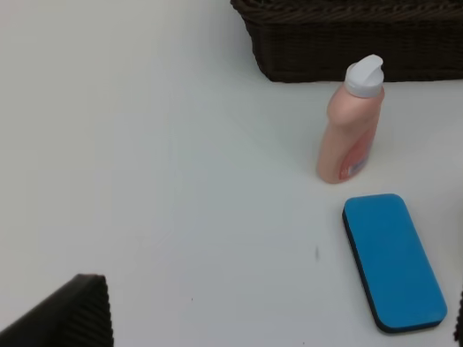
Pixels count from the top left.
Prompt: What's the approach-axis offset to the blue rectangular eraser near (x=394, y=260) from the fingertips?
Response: 9.8 in

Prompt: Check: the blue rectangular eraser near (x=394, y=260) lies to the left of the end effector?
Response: no

